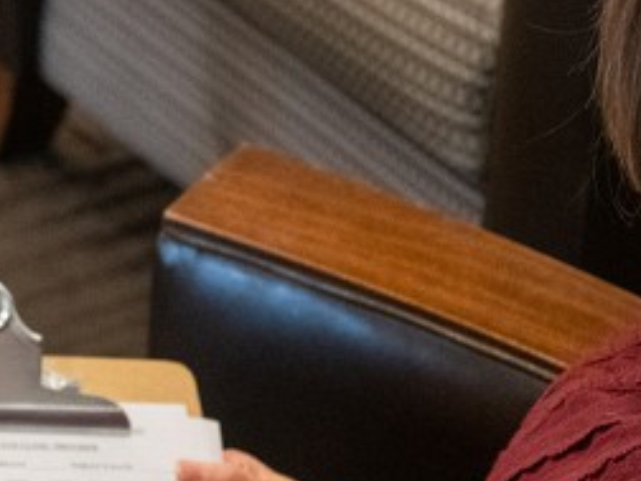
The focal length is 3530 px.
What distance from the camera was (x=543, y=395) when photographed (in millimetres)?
1562

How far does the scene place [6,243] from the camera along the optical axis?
2786 mm

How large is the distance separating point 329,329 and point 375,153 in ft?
2.52

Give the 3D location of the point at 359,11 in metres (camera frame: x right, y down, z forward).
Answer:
(0.03, -0.15, 2.38)

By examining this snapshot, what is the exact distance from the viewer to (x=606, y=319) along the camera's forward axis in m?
1.72

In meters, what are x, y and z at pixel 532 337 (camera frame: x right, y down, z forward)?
(0.10, 0.05, 1.69)

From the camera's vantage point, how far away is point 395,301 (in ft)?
5.61

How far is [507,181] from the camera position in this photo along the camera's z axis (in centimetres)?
227

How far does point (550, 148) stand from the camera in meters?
2.21

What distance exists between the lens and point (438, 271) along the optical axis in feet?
5.70

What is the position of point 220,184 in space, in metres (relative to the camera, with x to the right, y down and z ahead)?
(-0.05, -0.03, 1.80)

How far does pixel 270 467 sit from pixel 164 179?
113 centimetres

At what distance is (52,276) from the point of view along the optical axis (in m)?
2.74

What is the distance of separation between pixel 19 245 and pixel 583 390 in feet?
4.56

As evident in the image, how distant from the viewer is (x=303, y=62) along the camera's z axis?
2.50m
